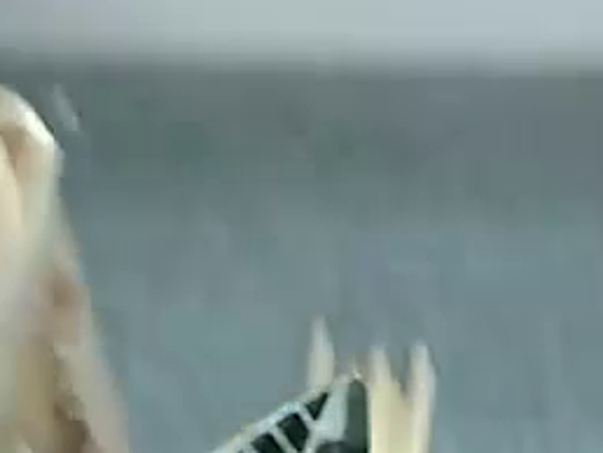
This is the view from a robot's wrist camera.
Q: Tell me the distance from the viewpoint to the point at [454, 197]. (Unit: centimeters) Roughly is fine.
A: 45
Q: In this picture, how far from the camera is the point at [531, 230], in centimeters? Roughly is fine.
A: 43
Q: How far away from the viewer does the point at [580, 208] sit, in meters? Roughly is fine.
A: 0.44
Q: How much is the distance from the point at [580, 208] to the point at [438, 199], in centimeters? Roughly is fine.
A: 6
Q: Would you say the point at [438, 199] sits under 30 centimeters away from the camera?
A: no
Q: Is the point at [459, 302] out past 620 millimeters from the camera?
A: no
